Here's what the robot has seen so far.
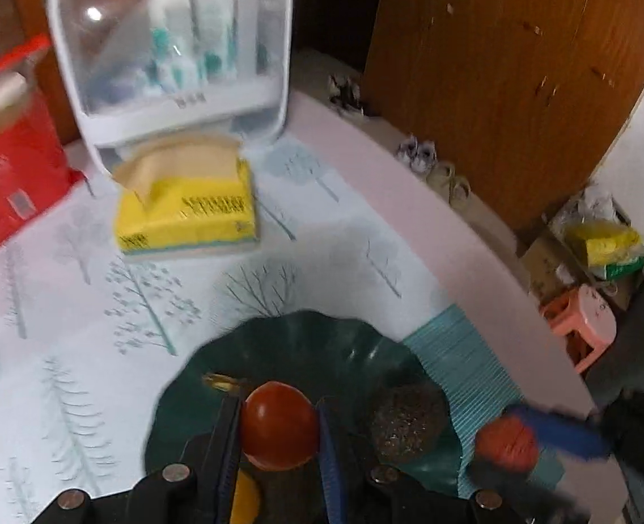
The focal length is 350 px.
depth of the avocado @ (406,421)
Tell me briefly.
It's 21.3 centimeters away.
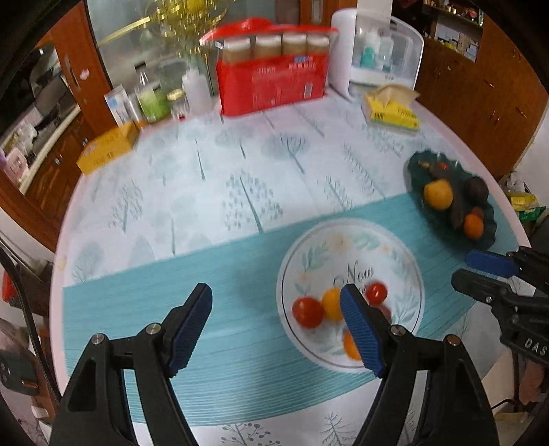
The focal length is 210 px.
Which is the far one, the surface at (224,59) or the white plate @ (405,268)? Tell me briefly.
Probably the surface at (224,59).
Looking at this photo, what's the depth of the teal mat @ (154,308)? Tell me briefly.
Around 23.2 centimeters.
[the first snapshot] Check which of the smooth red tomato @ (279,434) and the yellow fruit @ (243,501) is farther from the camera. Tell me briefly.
Looks like the yellow fruit.
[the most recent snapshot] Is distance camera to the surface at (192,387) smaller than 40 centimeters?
yep
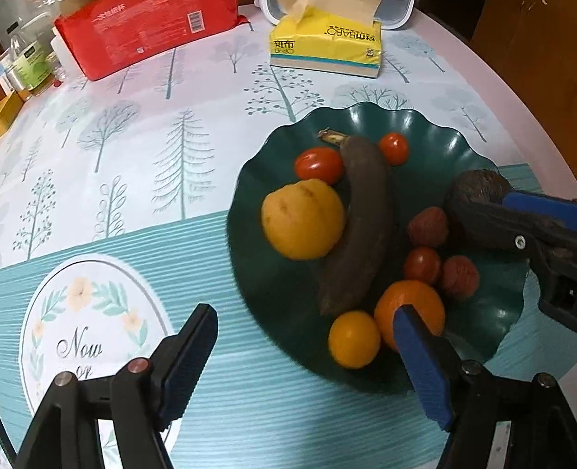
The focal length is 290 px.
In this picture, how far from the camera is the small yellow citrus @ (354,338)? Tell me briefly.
14.6 centimeters or so.
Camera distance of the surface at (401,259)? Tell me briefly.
Depth: 19.2 centimeters.
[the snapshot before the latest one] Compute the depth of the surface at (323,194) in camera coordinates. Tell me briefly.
About 31.4 centimeters from the camera.
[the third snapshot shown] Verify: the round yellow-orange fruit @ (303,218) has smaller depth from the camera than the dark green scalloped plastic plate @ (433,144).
yep
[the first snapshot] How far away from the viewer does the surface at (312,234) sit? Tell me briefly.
Close to 37.0 centimeters.
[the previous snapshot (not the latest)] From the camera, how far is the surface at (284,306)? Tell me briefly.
Approximately 23.4 centimeters.
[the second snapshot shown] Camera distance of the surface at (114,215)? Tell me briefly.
Its depth is about 31.3 centimeters.
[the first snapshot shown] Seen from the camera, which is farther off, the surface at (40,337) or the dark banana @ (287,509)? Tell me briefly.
It would be the surface at (40,337).
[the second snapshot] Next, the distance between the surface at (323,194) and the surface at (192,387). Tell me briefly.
Around 32.2 centimeters.
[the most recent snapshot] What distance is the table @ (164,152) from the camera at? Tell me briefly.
Its depth is about 26.0 centimeters.
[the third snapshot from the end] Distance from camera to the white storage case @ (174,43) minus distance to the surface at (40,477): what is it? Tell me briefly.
Estimated 13.2 centimeters.
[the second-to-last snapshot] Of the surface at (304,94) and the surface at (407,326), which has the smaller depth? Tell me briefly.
The surface at (407,326), it seems.
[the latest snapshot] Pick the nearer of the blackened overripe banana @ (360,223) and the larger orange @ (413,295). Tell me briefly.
It's the larger orange.
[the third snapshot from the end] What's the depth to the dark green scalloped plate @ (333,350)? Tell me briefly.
Around 27.9 centimeters.
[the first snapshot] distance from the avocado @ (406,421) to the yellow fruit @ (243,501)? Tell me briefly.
My estimate is 11.9 centimeters.
